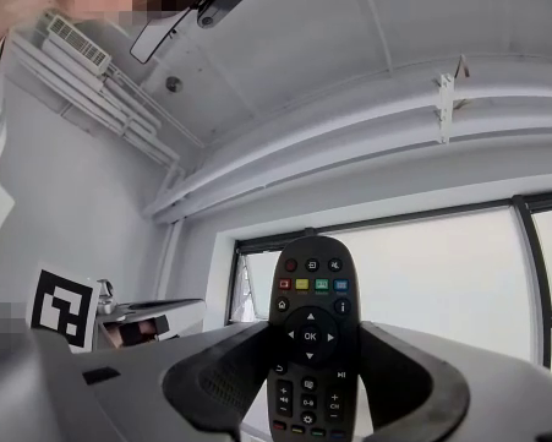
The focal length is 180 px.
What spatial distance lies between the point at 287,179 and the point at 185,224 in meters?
1.60

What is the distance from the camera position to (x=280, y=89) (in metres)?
1.85

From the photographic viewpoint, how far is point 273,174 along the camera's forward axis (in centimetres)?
127.3

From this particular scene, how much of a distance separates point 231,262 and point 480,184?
2207 millimetres

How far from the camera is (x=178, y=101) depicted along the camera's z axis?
2.13 metres

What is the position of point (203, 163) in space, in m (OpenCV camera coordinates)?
(-1.056, -0.828, 2.634)

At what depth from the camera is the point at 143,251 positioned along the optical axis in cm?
221.9

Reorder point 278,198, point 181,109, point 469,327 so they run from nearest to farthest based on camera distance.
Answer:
point 469,327 < point 278,198 < point 181,109

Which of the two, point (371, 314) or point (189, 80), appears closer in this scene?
point (371, 314)

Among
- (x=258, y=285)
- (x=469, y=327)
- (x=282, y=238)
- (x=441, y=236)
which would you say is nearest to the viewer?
(x=469, y=327)

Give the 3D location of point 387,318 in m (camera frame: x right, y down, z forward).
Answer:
(0.720, 0.657, 0.981)

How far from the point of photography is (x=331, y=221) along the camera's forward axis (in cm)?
139.1

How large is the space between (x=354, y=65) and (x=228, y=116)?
1614 millimetres

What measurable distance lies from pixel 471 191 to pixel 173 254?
2.79 metres

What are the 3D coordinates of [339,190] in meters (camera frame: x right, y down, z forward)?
(0.437, -0.219, 1.226)

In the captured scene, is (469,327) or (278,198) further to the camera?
(278,198)

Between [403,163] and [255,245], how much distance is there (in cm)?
151.6

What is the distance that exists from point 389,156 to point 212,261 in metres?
1.75

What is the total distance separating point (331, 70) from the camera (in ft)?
5.04

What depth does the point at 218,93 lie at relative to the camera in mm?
2010

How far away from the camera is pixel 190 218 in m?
2.32

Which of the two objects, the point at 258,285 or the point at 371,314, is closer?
the point at 371,314

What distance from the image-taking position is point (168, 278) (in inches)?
77.47
